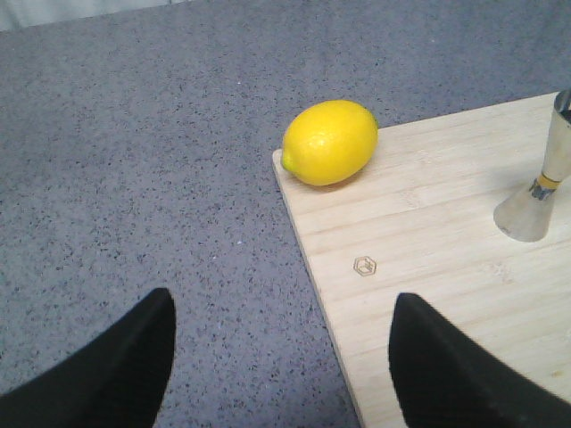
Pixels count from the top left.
Counting sideways only, which of the lemon or the steel jigger sits farther from the right side of the frame?
a: the lemon
b: the steel jigger

a: the lemon

If the two objects switched spots, which would shift right in the camera's view, the lemon or the steel jigger?
a: the steel jigger
b: the lemon

b: the lemon

After rotating the image 180 degrees, would the steel jigger be shown higher than the lemon?
a: no
b: yes

b: yes

